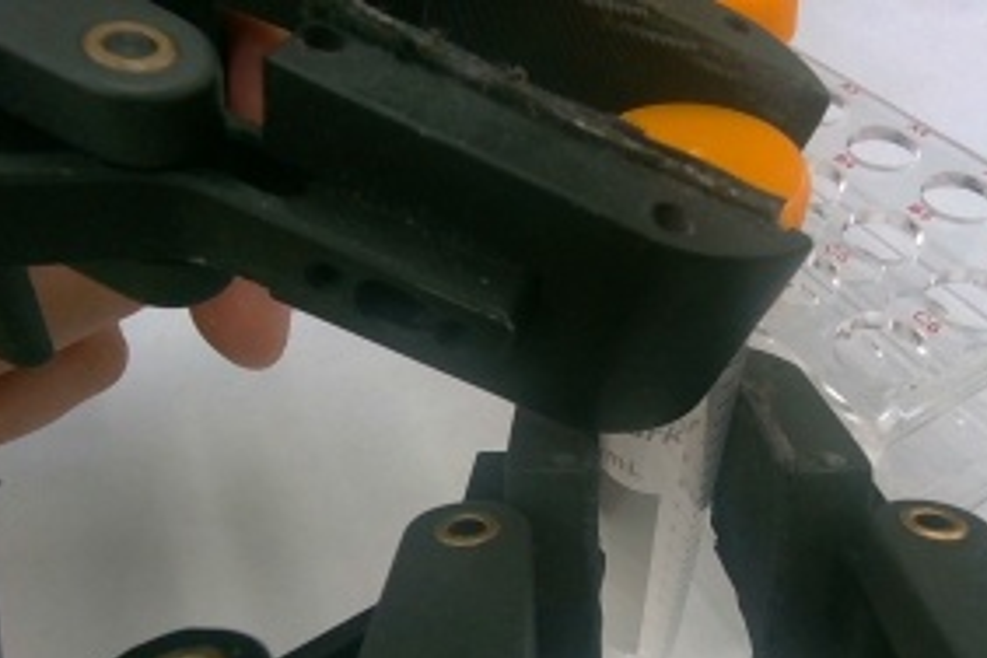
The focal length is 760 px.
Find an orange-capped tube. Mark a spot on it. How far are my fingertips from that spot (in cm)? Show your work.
Where the fingertips would meet: at (660, 478), depth ≈ 11.2 cm
Orange-capped tube: at (719, 134), depth ≈ 7.8 cm
Ahead = object depth - fingertip depth = 7.8 - 11.2 = -3.4 cm
Right of the fingertips ≈ 0.3 cm
Down from the fingertips ≈ -3.8 cm
Distance = √(ahead² + right² + down²) = √((-3.4)² + 0.3² + (-3.8)²) = 5.1 cm
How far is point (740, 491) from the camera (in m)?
0.089
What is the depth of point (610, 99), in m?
0.083
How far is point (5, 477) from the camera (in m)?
0.220
